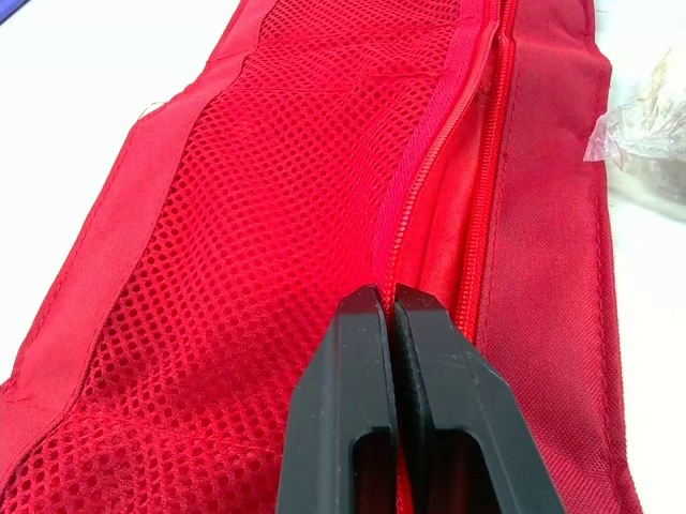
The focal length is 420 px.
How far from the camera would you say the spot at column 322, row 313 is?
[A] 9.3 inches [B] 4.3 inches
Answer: [B] 4.3 inches
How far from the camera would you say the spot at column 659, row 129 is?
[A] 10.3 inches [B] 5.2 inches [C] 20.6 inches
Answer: [B] 5.2 inches
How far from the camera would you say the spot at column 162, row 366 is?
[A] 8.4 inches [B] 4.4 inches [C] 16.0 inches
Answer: [B] 4.4 inches
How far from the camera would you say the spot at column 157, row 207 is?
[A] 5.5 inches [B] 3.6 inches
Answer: [A] 5.5 inches
